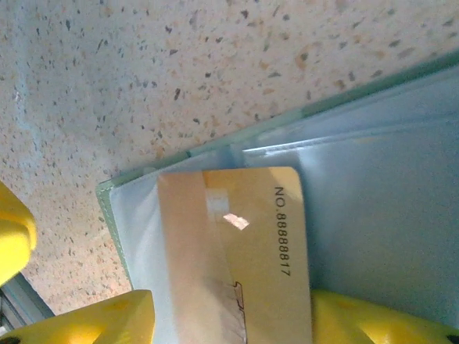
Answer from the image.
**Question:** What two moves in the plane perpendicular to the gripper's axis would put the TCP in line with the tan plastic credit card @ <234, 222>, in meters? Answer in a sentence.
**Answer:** It's 0.002 meters right and 0.023 meters up in the gripper's frame.

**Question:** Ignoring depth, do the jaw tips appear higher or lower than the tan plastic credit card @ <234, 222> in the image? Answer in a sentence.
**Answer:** The jaw tips are lower in the image.

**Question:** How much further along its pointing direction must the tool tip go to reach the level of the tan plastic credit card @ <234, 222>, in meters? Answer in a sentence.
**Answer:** Measured along the approach axis, the fingertips are short of the tan plastic credit card @ <234, 222> by 0.011 meters.

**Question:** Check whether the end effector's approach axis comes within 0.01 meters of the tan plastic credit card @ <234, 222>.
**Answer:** nope

